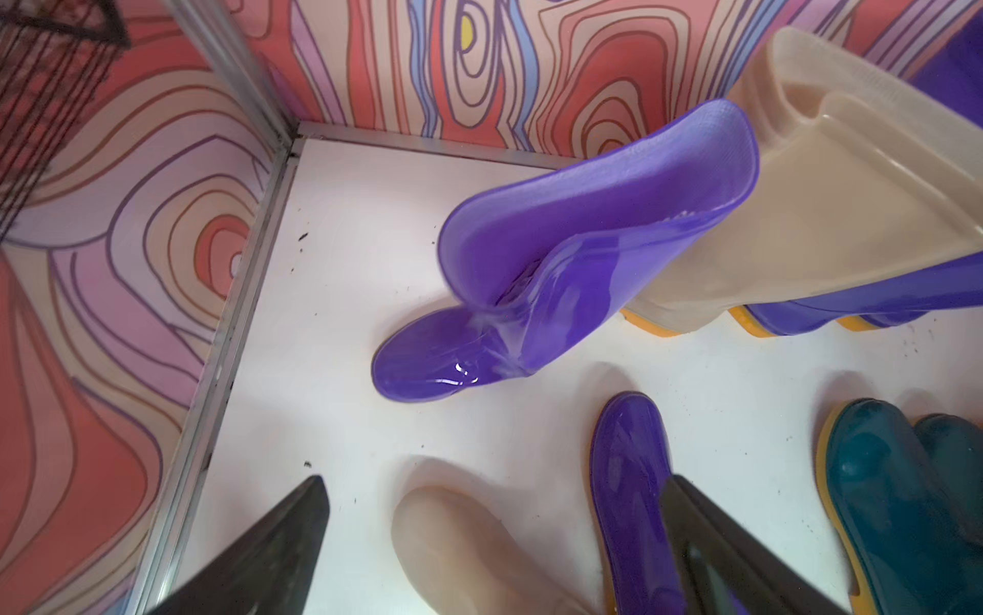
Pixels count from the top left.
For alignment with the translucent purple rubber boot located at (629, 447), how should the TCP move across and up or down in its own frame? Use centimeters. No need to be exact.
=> Right: 13cm, down: 18cm.
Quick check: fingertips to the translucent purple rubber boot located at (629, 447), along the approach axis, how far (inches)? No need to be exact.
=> Around 7in.
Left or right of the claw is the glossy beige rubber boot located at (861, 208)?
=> Right.
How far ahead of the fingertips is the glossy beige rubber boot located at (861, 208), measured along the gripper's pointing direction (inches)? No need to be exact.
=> Around 5in.
